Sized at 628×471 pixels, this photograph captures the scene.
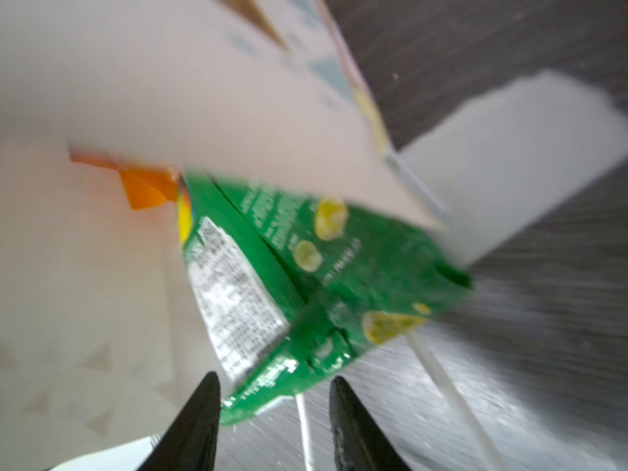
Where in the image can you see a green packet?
(305, 285)

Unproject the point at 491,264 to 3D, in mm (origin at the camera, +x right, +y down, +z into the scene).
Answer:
(57, 9, 97)

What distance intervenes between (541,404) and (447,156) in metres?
0.079

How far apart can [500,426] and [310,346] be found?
0.069 meters

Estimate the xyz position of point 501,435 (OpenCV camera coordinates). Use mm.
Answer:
(64, 65, 103)

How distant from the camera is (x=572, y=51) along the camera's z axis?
7.9cm

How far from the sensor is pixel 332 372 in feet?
0.352

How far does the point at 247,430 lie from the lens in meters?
0.229

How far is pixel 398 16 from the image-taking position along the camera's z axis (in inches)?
4.03

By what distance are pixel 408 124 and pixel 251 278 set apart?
0.282ft

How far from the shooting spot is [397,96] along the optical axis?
0.107m

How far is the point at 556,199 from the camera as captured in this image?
0.279ft

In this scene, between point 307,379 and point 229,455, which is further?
point 229,455

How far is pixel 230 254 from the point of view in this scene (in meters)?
0.122

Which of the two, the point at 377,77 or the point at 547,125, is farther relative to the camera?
the point at 377,77

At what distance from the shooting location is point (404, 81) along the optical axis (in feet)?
0.343

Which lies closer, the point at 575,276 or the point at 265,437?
the point at 575,276

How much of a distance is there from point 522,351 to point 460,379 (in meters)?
0.024
